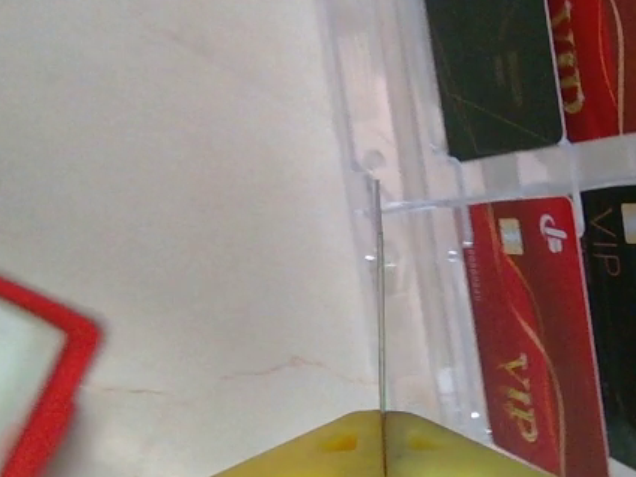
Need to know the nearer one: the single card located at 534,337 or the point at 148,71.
the single card located at 534,337

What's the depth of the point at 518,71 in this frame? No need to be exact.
156 millimetres

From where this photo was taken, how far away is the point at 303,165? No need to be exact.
220 millimetres

